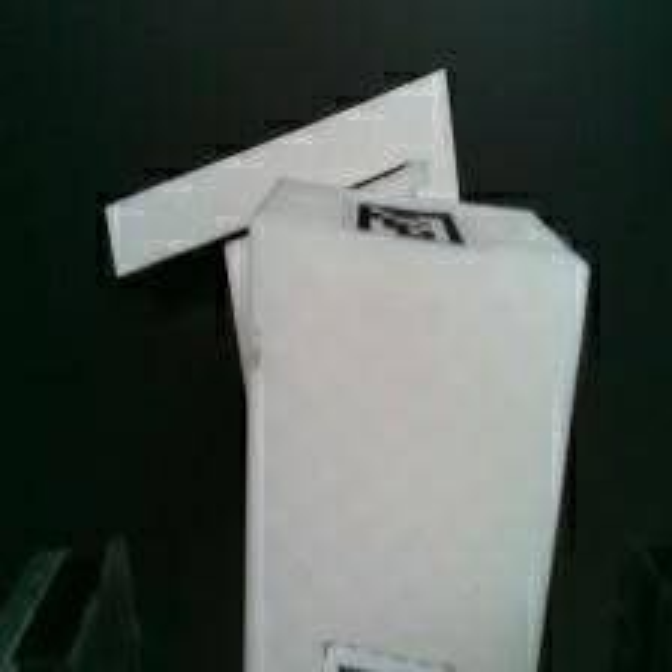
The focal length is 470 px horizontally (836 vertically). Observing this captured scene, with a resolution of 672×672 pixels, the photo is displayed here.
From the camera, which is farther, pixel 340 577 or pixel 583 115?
pixel 583 115

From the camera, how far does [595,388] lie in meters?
0.265

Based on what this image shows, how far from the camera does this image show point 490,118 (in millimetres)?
253

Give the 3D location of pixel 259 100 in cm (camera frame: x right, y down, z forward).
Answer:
(-4.4, -7.0, 25.5)

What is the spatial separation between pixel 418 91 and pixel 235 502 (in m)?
0.162

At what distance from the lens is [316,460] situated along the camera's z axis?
0.297 ft

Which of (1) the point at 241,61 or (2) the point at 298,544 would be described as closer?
(2) the point at 298,544

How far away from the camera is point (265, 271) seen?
0.278ft

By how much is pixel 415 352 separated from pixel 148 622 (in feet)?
0.818

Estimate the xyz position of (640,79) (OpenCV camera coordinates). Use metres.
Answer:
(0.158, -0.075, 0.251)

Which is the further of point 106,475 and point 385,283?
point 106,475

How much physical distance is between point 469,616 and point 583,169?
8.17 inches

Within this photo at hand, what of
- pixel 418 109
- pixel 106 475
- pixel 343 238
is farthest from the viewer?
pixel 106 475

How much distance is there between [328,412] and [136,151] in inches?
8.29

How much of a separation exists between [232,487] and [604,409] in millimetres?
211

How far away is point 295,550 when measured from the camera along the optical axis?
0.305 ft

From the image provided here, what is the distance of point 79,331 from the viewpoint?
0.874 feet

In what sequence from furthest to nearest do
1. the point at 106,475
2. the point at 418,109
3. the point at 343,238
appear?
the point at 106,475 > the point at 418,109 > the point at 343,238

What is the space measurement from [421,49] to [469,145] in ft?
0.126

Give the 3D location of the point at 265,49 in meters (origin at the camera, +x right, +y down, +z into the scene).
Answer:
(-0.040, -0.084, 0.253)

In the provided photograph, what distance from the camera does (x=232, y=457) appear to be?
0.891 ft

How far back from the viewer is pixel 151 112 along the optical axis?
256mm

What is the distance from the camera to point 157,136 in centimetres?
25.7
